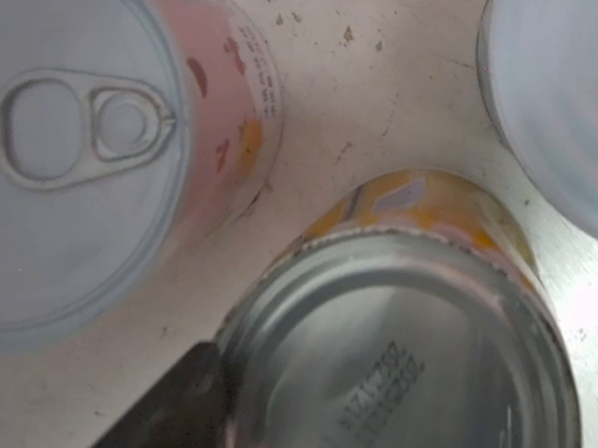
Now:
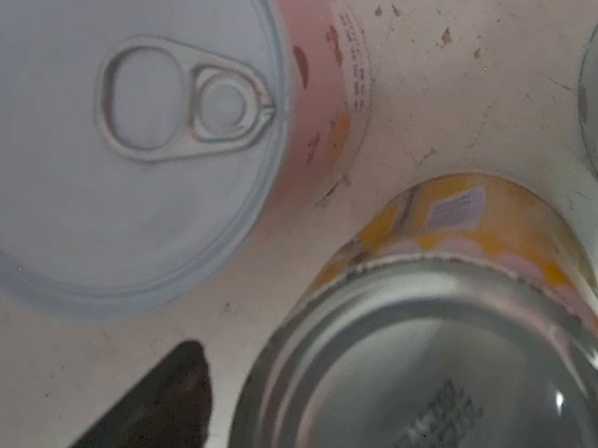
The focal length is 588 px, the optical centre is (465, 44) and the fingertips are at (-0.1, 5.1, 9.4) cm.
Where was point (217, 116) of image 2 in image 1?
[119, 135]
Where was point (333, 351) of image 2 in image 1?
[285, 326]
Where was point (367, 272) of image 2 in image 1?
[312, 250]
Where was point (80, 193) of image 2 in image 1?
out of view
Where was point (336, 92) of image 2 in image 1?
[241, 99]
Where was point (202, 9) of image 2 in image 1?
[93, 36]
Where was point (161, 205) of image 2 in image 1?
[72, 230]
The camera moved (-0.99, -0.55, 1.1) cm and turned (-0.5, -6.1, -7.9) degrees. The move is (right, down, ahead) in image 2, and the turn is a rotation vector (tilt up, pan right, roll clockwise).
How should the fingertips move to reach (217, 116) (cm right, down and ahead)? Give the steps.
Match in image 1: (119, 135)
Lens distortion: small
Without the rotation = (119, 135) rotated by (0.5, 6.1, 7.9) degrees = (191, 83)
Disparity in y = 83 − 116 = -33 px
Pixels from centre = 83 − 44 = 39 px
Depth = (focal length × move down − pixels from centre × move ahead) ÷ disparity = (588 × (-0.55) − 39 × 1.1) ÷ (-33) = (-323.4 − 42.9) ÷ (-33) = -366.3 ÷ (-33) = 11.1 cm
Right of the camera = (x − centre x) × depth ÷ focal length = (217 − 465) × 11.1 ÷ 588 = -4.7 cm
Down from the camera = (y − centre y) × depth ÷ focal length = (116 − 44) × 11.1 ÷ 588 = 1.4 cm
Offset = (right, down, depth) − fingertips = (-4.7, 1.4, 11.1) − (-0.1, 5.1, 9.4) = (-4.6, -3.7, 1.7) cm
Would the fingertips close on that exact spot? no
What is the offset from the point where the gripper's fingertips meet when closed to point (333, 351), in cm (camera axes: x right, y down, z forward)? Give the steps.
Match in image 1: (285, 326)
Lens distortion: small
Without the rotation = (285, 326) rotated by (0.5, 6.1, 7.9) degrees = (317, 289)
Disparity in y = 289 − 351 = -62 px
Pixels from centre = 289 − 44 = 245 px
Depth = (focal length × move down − pixels from centre × move ahead) ÷ disparity = (588 × (-0.55) − 245 × 1.1) ÷ (-62) = (-323.4 − 269.5) ÷ (-62) = -592.9 ÷ (-62) = 9.6 cm
Right of the camera ≈ -2.2 cm
Down from the camera ≈ 4.7 cm
Offset = (right, down, depth) − fingertips = (-2.2, 4.7, 9.6) − (-0.1, 5.1, 9.4) = (-2.1, -0.4, 0.2) cm
Would the fingertips close on that exact spot? maybe
